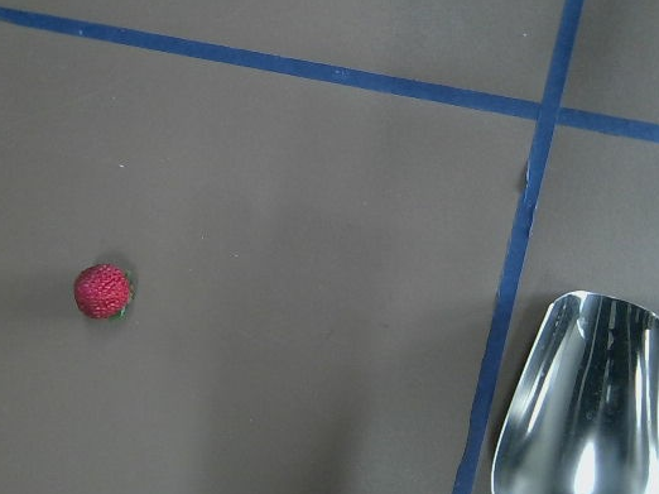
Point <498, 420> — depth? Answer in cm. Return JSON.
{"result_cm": 32.8}
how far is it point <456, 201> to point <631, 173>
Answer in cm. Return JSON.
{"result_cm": 9.6}
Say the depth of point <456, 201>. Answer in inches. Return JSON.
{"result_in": 13.3}
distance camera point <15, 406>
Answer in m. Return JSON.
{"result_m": 0.354}
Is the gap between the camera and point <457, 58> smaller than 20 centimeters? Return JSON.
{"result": false}
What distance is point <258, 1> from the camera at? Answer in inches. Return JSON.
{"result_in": 14.0}
